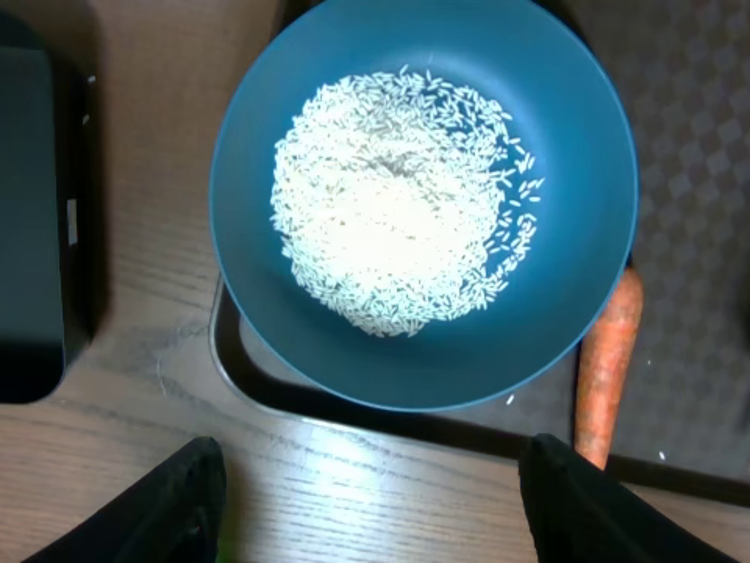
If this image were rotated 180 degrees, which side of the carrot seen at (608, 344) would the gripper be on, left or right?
right
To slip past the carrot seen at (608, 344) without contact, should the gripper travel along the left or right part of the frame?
left
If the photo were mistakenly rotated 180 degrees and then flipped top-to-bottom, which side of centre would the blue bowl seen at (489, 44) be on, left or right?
left
